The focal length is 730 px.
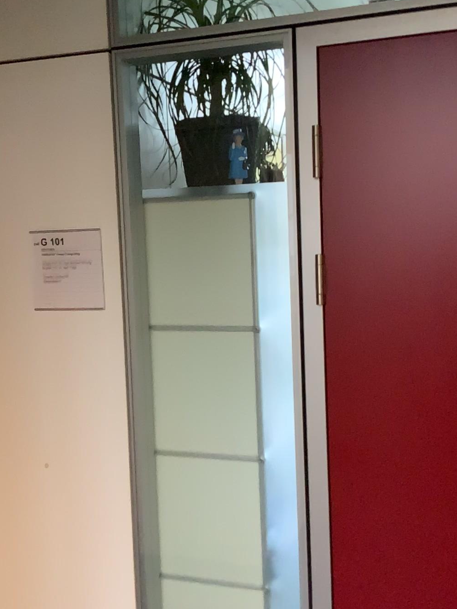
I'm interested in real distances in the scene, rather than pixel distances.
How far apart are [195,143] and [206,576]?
121 cm

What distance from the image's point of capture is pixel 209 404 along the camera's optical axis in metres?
1.98

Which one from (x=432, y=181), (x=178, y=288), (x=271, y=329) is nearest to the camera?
(x=432, y=181)

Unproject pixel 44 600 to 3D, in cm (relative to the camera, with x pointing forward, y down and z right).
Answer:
(209, 83, -52)

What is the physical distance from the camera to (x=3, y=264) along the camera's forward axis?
2013 millimetres

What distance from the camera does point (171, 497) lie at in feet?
6.71

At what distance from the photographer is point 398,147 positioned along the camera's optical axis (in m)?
1.64

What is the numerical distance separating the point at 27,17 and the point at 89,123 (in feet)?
1.10

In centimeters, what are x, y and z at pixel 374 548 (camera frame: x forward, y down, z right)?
(176, 59, 35)

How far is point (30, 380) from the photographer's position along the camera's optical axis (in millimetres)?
2023

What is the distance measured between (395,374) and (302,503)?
403mm

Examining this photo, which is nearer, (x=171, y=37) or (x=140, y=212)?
(x=171, y=37)

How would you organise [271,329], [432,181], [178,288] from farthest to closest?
[178,288] > [271,329] > [432,181]

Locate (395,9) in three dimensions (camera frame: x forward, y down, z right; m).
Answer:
(1.59, -0.65, 0.37)

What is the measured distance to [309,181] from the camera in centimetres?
171

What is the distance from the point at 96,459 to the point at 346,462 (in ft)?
2.22

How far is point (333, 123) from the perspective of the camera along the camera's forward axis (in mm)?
1684

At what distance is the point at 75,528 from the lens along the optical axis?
6.64 feet

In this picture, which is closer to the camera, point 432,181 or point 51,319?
point 432,181

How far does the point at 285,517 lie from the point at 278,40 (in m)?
1.18

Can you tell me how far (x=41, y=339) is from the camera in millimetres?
1997

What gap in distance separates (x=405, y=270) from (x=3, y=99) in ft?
3.79
